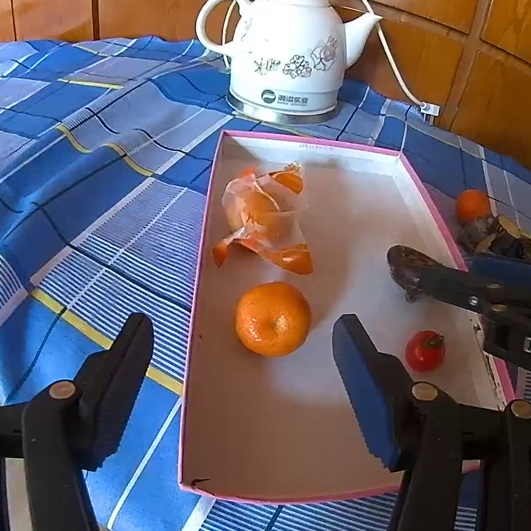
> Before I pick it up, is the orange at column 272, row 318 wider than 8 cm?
No.
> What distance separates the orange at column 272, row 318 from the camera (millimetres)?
It's 180 mm away.
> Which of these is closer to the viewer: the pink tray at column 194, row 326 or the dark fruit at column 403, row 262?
The pink tray, by the look of it.
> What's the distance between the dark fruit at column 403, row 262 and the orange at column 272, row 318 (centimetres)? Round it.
Roughly 10 cm in a straight line.
